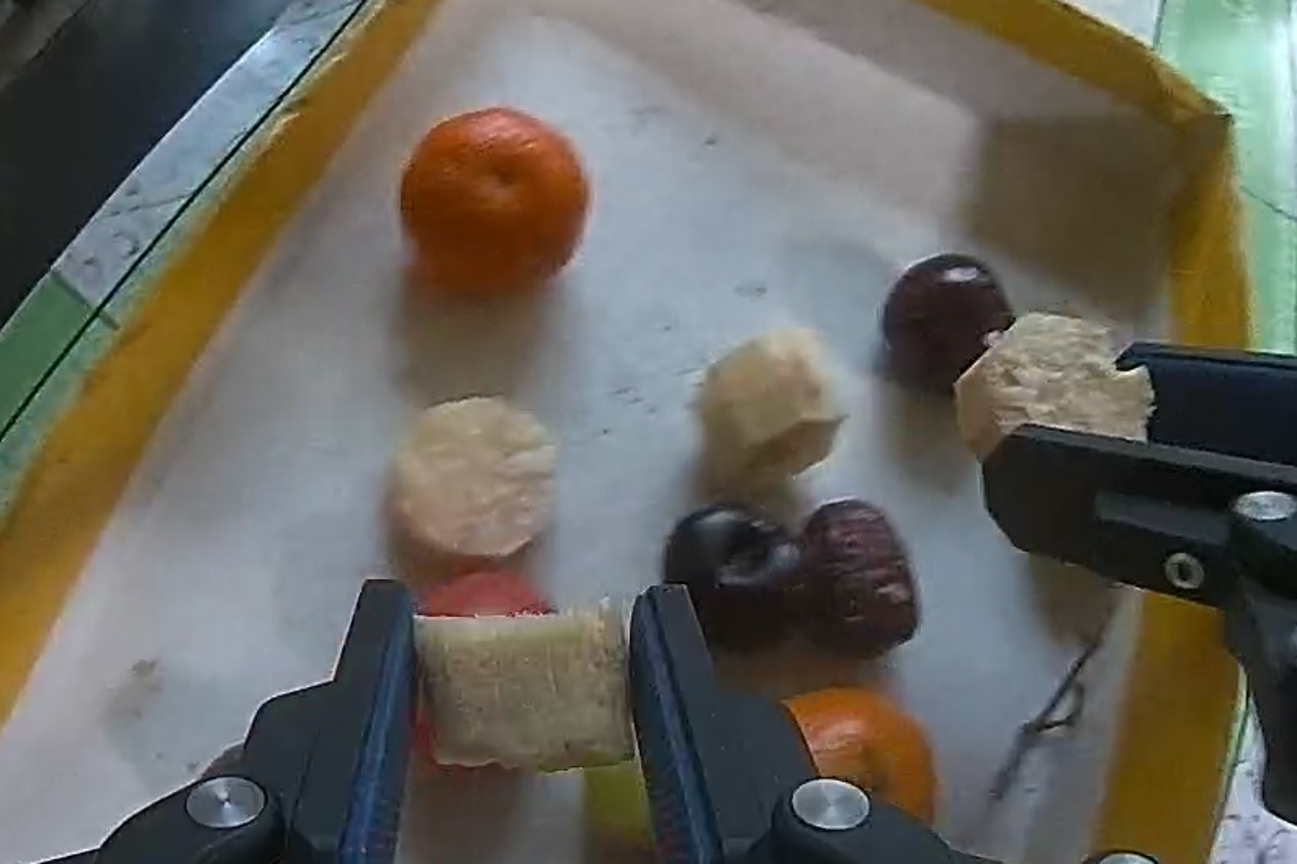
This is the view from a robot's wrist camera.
Is it wrong to say that the dark fruit near x=736, y=562 sits right of the tangerine near x=491, y=192 from the camera's point of view?

no

The gripper is over the tangerine near x=491, y=192 and must go to the dark fruit near x=736, y=562. Which way across the image should it move, right or left?

right

